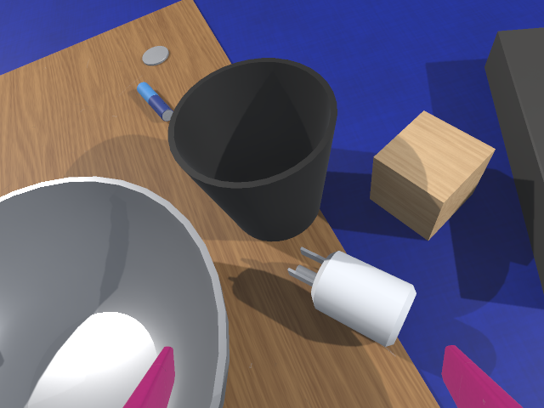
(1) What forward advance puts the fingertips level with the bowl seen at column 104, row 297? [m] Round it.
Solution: 0.11
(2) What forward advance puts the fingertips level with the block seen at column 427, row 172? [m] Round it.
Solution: 0.10
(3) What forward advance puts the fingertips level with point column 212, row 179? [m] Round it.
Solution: 0.07
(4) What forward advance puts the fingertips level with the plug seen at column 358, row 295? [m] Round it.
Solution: 0.06
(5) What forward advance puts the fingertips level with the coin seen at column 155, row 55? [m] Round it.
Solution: 0.27
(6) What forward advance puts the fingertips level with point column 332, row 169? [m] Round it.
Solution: 0.16
